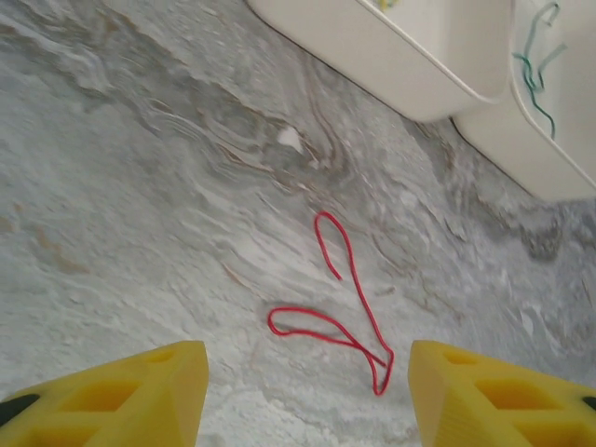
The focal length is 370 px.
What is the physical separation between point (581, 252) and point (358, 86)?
459mm

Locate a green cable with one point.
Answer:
[532, 79]

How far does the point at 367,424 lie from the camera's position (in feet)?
0.911

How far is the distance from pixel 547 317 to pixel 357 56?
1.327 feet

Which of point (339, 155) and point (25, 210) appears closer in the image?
point (25, 210)

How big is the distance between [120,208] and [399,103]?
24.5cm

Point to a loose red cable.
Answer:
(362, 298)

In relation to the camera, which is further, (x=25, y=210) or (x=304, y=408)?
(x=304, y=408)

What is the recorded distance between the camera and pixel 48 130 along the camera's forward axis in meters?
0.191

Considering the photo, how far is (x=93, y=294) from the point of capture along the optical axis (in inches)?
7.55

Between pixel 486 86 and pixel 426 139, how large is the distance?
0.070 m

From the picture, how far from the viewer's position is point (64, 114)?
19.6cm

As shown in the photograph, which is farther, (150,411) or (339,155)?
(339,155)

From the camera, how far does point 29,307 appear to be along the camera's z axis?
6.92 inches

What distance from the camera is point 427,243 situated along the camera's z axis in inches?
13.70

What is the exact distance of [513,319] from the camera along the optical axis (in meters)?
0.413

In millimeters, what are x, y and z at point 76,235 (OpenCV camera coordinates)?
(-119, 6, 191)

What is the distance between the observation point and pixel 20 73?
0.188 metres

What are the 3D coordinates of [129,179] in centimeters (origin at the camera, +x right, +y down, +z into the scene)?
(-10.0, -2.6, 21.0)
